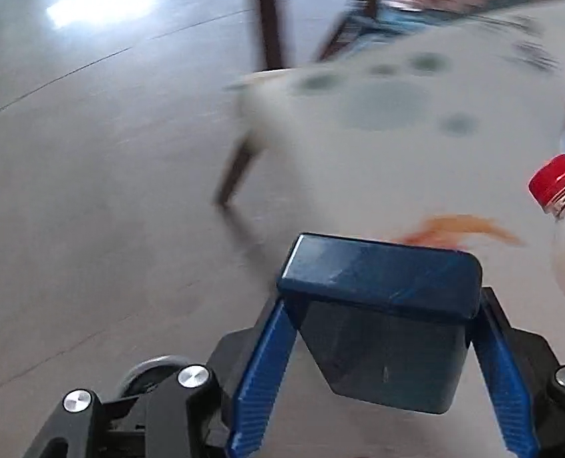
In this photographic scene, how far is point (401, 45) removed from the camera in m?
0.330

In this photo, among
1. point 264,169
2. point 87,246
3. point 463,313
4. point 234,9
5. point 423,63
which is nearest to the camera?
point 463,313

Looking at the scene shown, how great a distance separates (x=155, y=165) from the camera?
102.5 centimetres

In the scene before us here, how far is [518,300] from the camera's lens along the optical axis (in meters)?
0.254

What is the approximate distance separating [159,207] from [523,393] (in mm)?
988

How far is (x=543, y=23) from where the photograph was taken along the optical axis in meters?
0.385

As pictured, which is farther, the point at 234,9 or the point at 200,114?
the point at 234,9

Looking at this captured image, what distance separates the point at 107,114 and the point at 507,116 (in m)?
1.051

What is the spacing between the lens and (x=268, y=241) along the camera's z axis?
983 millimetres

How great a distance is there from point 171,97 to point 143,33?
11.91 inches

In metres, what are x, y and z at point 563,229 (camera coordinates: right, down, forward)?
(0.133, 0.002, 0.164)

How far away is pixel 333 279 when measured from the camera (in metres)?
0.105

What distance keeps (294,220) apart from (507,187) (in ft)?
2.414

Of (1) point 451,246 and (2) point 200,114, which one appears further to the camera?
(2) point 200,114

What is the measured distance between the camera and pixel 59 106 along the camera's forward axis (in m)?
1.060

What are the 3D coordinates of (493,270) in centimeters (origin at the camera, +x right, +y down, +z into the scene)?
(14.6, 3.1, 26.0)

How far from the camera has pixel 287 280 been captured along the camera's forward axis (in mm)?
108

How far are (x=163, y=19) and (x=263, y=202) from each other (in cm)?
74.5

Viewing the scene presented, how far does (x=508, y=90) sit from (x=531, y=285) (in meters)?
0.191

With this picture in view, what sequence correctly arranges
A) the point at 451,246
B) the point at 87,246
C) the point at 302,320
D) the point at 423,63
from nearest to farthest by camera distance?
the point at 302,320
the point at 451,246
the point at 423,63
the point at 87,246

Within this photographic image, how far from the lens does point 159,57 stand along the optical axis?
1.152 meters

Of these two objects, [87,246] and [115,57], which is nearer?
[87,246]

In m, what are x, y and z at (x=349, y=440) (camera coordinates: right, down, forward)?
(0.127, 0.478, 0.836)
